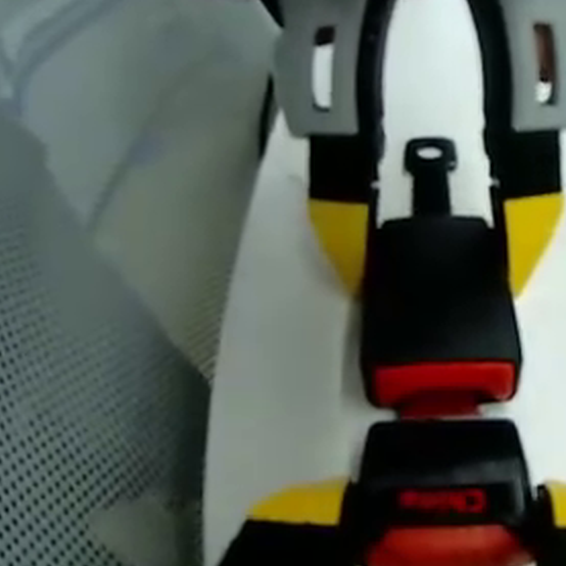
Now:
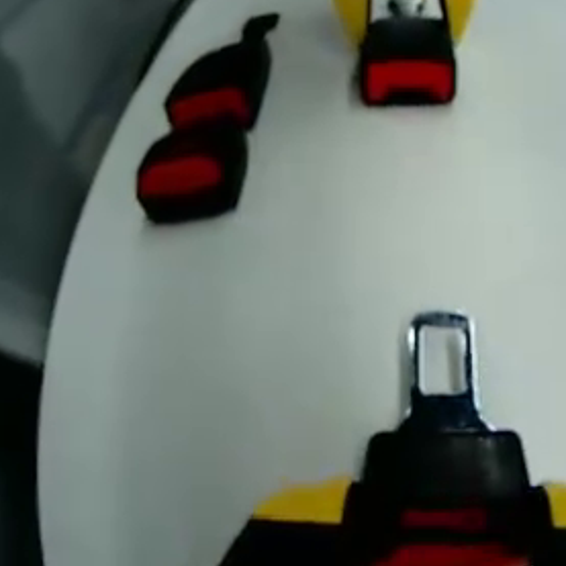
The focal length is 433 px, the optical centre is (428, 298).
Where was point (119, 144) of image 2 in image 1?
[240, 364]
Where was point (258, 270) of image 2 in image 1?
out of view
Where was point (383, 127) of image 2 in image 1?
out of view
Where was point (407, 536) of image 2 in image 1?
moved
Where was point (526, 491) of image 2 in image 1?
on the gripper
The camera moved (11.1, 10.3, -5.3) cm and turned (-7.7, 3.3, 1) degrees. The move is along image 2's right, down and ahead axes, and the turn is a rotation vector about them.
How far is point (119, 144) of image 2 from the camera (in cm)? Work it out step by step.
In image 1: (240, 364)
Lens distortion: too large to triangulate
Estimated depth ≈ 20.8 cm
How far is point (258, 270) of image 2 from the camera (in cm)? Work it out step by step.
In image 1: out of view, so can't triangulate
Estimated depth ≈ 16.9 cm
